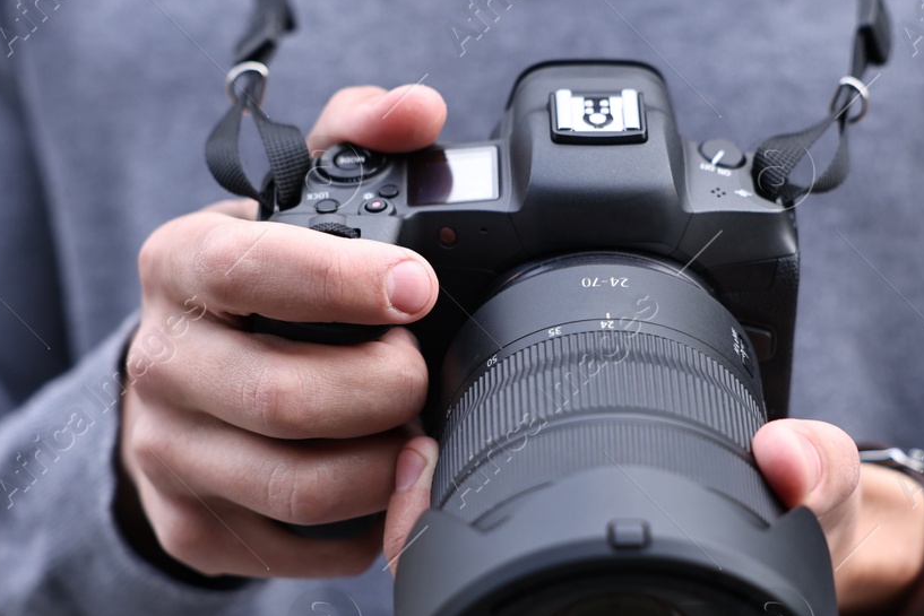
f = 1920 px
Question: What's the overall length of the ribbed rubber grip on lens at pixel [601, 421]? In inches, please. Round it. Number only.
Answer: 3

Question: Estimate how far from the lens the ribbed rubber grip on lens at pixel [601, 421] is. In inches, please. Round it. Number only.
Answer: 18

